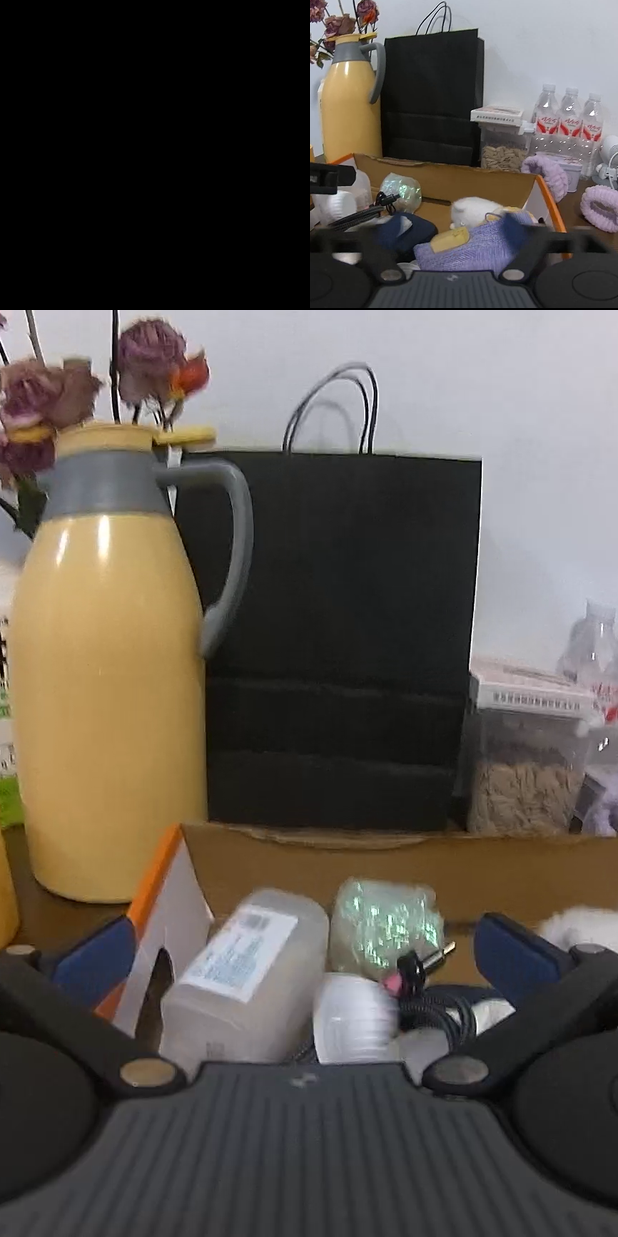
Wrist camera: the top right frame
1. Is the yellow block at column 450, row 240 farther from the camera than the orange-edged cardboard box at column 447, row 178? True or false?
false
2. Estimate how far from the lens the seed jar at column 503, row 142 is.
approx. 42.8 cm
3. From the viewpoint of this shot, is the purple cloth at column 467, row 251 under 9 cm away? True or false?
false
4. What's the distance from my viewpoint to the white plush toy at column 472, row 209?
approx. 24.7 cm
